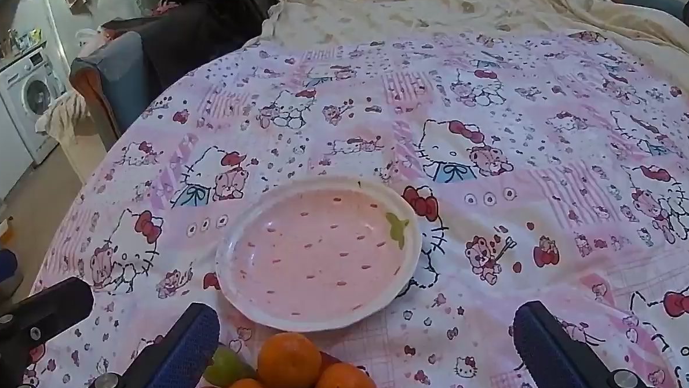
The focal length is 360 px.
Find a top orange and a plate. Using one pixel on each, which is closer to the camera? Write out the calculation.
Top orange: at (289, 363), depth ≈ 21.8 cm
Plate: at (324, 251), depth ≈ 36.0 cm
Comparison: 21.8 < 36.0
Closer to the camera: top orange
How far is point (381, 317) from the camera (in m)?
0.286
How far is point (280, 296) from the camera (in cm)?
31.9
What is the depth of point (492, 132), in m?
0.463
